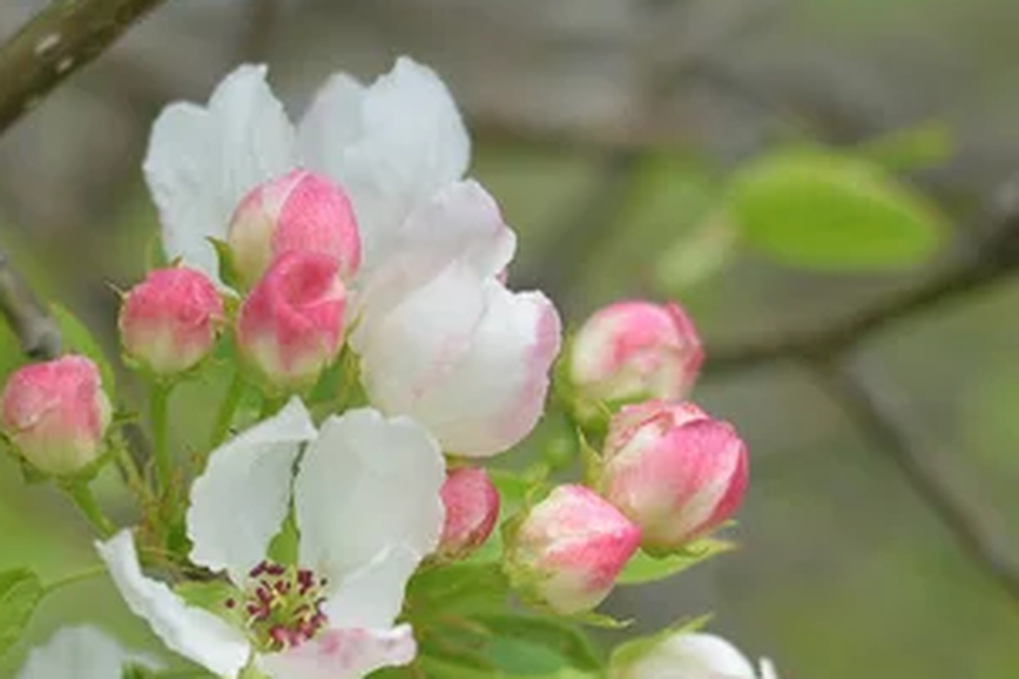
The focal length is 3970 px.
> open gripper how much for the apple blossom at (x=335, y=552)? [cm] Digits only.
3.3
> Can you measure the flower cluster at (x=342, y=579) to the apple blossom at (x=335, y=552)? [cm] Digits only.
0.3
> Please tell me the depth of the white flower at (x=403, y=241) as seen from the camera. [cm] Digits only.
40.8
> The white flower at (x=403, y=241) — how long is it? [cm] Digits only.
4.6
